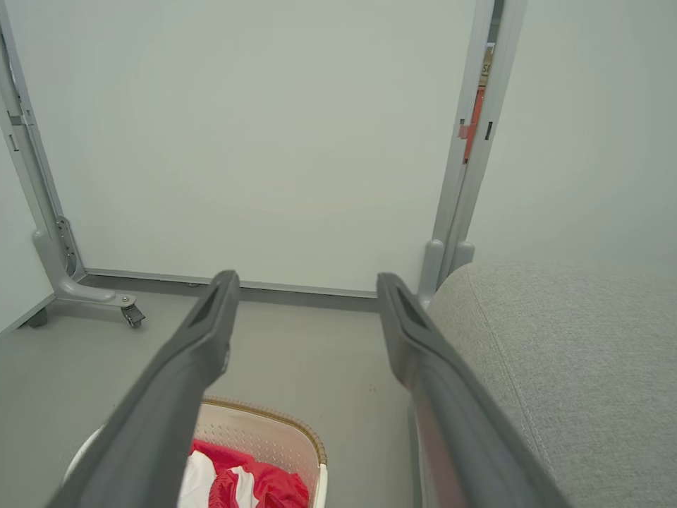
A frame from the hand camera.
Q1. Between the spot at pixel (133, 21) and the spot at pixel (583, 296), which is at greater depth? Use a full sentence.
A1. Between the spot at pixel (133, 21) and the spot at pixel (583, 296), the greater distance from the camera belongs to the spot at pixel (133, 21).

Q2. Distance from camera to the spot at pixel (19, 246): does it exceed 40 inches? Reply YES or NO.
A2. NO

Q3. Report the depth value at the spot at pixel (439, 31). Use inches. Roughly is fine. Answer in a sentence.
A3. The distance from the camera to the spot at pixel (439, 31) comes out to 25 inches.

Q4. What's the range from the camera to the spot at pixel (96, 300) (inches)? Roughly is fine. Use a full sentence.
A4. The camera sees the spot at pixel (96, 300) at a depth of 31 inches.

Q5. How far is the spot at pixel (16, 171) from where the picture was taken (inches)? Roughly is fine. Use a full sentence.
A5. The spot at pixel (16, 171) lies at roughly 26 inches from the camera.

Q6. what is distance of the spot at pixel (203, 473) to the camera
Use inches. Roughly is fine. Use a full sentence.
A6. The z-distance from the camera to the spot at pixel (203, 473) is 18 inches.

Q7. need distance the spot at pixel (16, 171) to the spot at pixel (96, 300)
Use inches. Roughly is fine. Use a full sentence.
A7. Measured in 3D, the distance from the spot at pixel (16, 171) to the spot at pixel (96, 300) is 13 inches.

